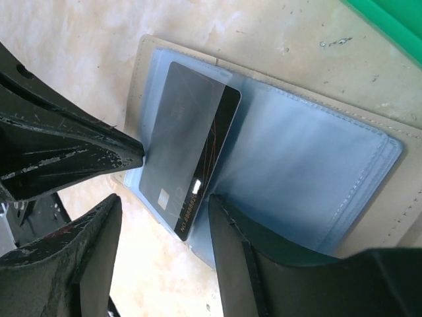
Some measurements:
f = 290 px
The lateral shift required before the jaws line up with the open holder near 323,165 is 64 millimeters to the right.
